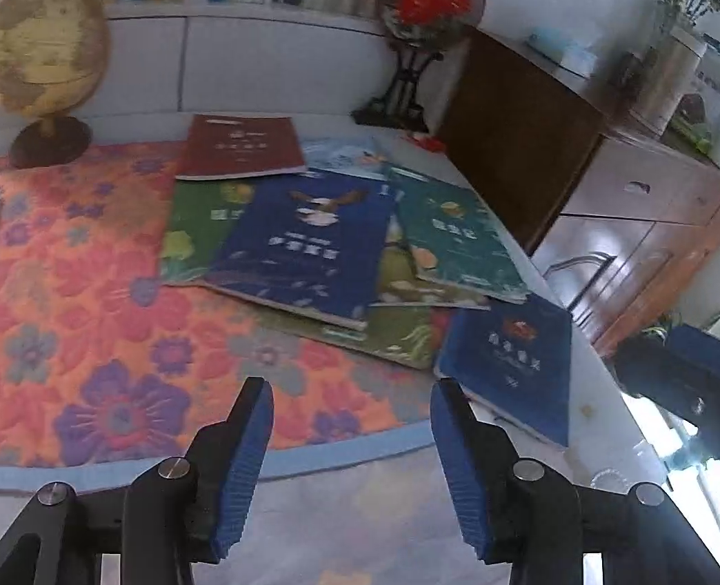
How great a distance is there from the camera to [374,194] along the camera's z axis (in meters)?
0.508

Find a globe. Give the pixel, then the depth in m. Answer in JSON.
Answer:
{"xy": [43, 56], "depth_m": 0.322}

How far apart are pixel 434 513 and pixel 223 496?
285 millimetres

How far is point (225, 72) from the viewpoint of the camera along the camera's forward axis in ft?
1.993

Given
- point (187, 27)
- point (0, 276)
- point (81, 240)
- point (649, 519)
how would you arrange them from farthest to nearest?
point (187, 27) → point (81, 240) → point (0, 276) → point (649, 519)

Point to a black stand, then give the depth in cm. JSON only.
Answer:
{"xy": [429, 25], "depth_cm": 62.6}

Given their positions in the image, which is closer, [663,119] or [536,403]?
[536,403]

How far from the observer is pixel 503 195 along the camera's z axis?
0.685 meters

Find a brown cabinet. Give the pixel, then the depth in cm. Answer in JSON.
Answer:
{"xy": [594, 176], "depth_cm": 55.2}

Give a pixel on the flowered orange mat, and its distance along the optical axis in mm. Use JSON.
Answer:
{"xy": [76, 316], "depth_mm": 322}

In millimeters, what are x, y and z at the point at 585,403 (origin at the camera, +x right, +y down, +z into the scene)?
(265, 132, 436)

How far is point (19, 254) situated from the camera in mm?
339

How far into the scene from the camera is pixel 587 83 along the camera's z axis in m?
0.636

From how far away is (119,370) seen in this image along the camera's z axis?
12.03 inches

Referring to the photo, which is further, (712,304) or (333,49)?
(712,304)

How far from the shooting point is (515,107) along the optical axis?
24.62 inches

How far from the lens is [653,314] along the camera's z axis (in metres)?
1.346

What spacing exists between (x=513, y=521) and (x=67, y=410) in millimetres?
330

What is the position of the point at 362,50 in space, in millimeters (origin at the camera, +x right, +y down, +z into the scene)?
(7, -425, 659)

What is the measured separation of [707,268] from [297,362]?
1.729 meters

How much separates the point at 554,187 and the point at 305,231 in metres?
0.389
